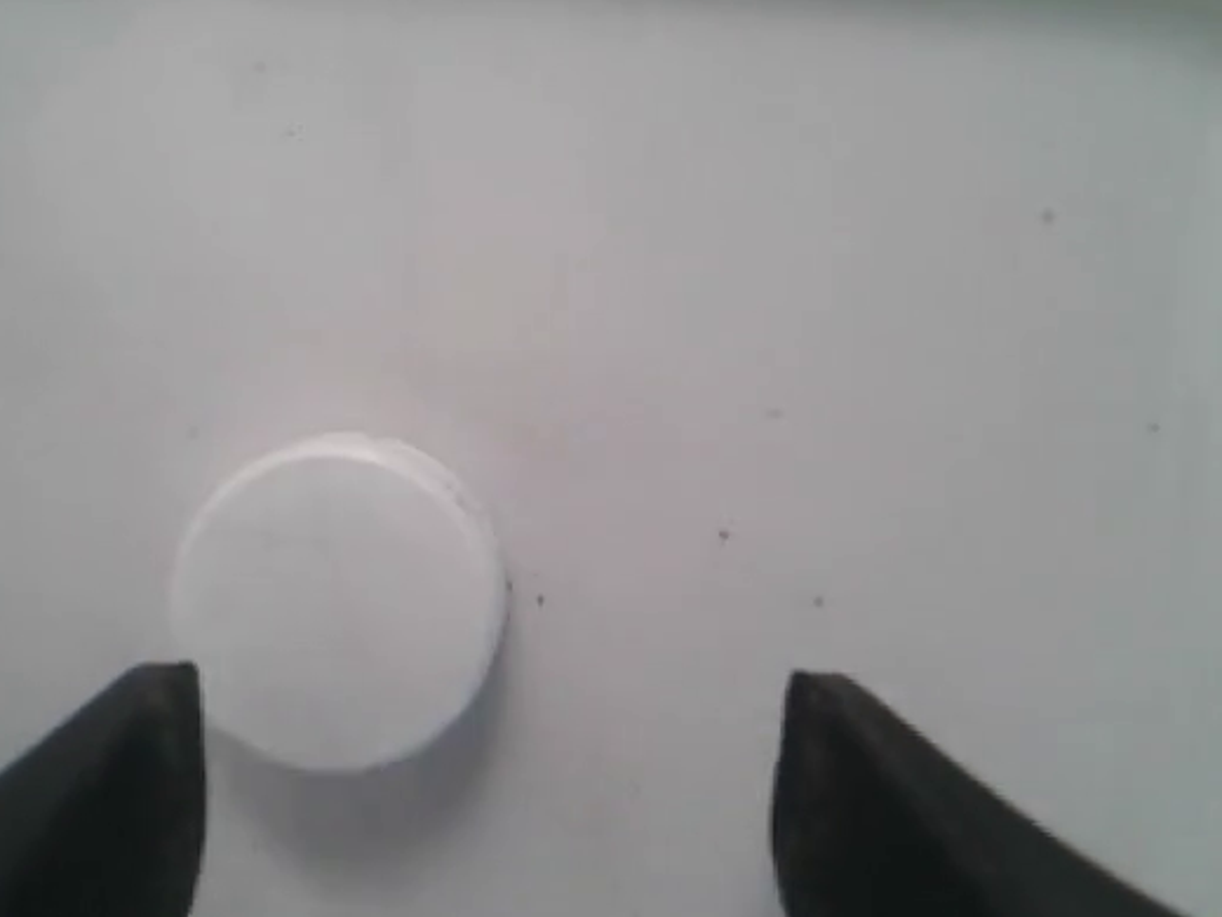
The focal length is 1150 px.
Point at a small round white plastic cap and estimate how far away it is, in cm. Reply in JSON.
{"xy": [344, 598], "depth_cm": 15.2}
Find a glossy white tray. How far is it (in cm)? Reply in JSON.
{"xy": [873, 288], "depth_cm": 15.3}
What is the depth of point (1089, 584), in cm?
15.2
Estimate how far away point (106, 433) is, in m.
0.17
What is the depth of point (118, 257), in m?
0.16
